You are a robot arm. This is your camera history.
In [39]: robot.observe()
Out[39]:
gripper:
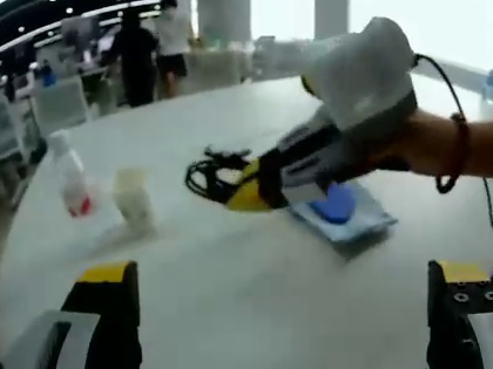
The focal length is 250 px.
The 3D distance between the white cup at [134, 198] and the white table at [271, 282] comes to 20.5 cm.
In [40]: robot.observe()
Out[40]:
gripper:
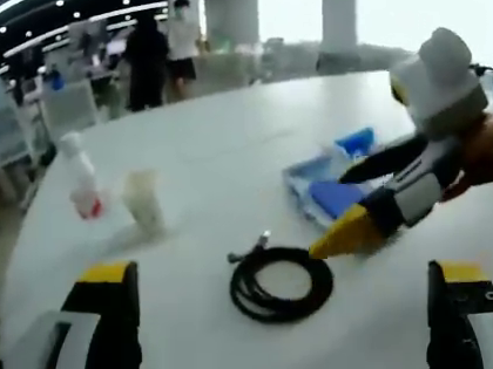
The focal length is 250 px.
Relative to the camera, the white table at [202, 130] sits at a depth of 70.1 cm.
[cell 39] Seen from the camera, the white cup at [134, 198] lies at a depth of 31.4 cm.
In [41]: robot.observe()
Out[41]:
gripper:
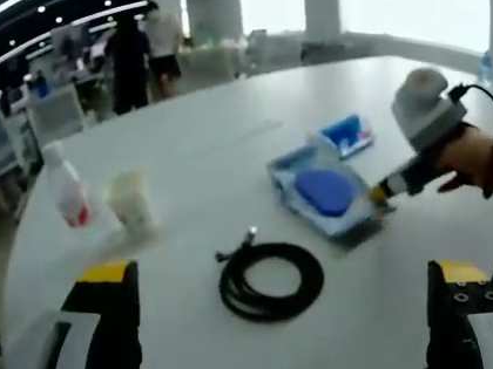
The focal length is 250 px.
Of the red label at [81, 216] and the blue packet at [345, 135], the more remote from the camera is the blue packet.
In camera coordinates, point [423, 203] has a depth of 31.2 cm.
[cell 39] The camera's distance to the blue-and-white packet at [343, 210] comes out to 34.1 cm.
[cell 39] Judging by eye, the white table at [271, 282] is 26.9 cm from the camera.
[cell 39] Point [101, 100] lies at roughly 259.2 cm from the camera.
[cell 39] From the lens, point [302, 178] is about 17.8 cm away.
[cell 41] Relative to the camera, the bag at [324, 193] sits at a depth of 35.6 cm.
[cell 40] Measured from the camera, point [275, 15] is 345.3 cm away.
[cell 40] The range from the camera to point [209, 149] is 59.0 cm.
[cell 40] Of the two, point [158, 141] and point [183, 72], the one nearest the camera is point [158, 141].
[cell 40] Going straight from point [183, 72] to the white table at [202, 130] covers 231.1 cm.
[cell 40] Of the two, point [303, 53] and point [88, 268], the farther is point [303, 53].
